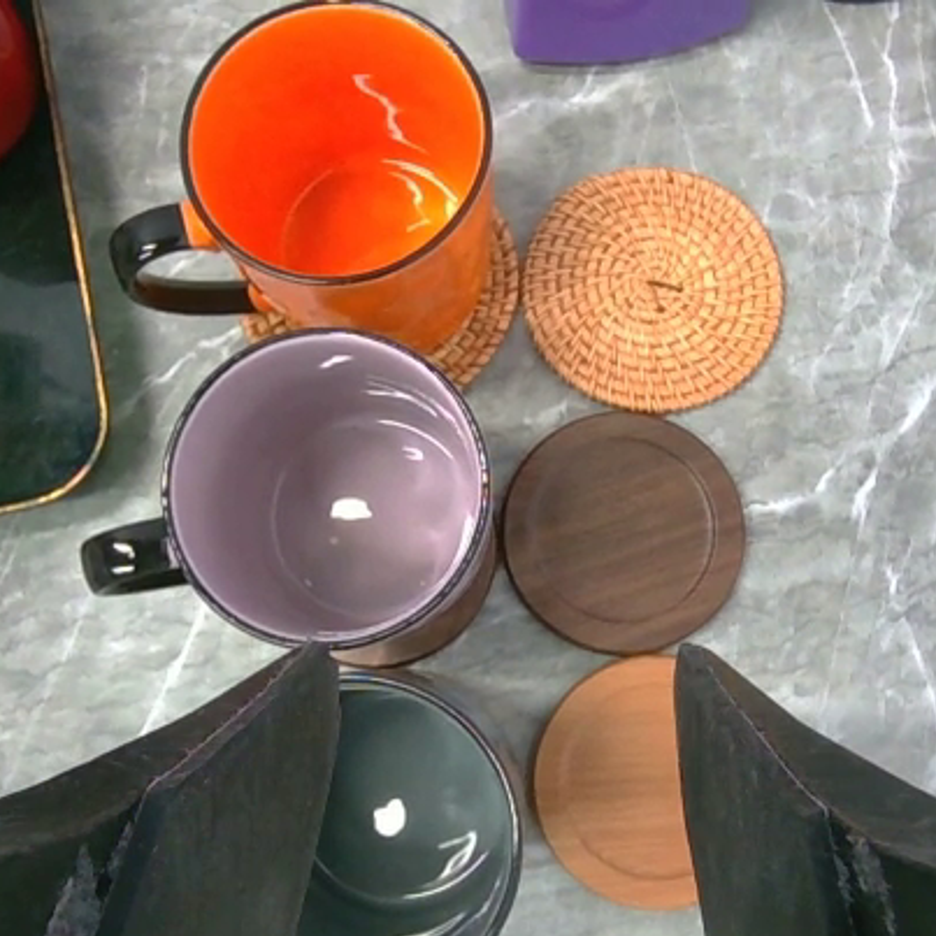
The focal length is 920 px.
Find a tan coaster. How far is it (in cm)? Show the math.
Pixel: (616, 776)
Edge pixels: (597, 672), (620, 905)
Size in the image = sqrt((620 - 597)^2 + (905 - 672)^2) = 234 px
Real size: about 8.2 cm
Distance from the camera = focal length * real size / size in the image = 920 * 8.2 / 234 = 32.2 cm
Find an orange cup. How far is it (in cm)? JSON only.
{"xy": [342, 168], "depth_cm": 33.4}
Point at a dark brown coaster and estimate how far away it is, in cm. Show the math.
Pixel: (623, 530)
Edge pixels: (502, 533), (746, 533)
Size in the image = 746 - 502 = 244 px
Real size: about 9.0 cm
Distance from the camera = focal length * real size / size in the image = 920 * 9.0 / 244 = 33.9 cm
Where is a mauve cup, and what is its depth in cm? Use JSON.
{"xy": [324, 481], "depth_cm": 33.0}
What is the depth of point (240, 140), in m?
0.283
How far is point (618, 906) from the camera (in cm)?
32.9
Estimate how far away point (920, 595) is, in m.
0.342
